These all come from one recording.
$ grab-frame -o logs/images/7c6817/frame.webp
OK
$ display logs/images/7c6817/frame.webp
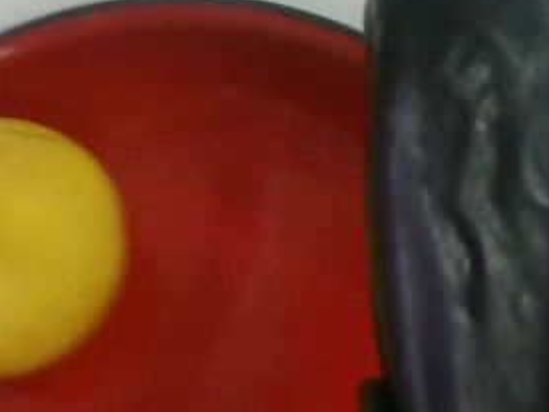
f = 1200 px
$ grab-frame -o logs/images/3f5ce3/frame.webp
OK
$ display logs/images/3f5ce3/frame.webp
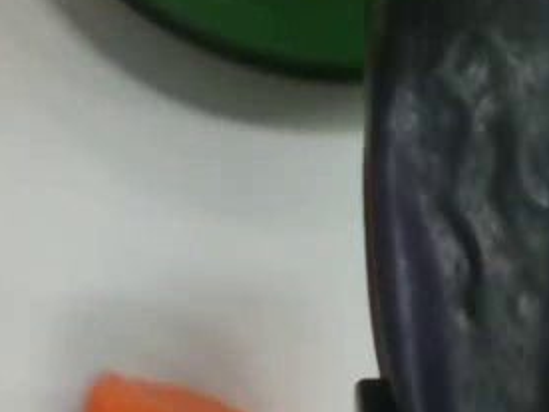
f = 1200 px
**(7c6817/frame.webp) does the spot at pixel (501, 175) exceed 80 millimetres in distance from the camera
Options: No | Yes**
Yes

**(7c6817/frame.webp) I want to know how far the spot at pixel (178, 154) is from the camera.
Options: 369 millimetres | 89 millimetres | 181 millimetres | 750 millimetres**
369 millimetres

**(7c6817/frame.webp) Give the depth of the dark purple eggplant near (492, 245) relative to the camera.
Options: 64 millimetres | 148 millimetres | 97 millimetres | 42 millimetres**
148 millimetres

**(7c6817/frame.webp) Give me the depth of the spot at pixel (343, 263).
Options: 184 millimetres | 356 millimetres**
356 millimetres

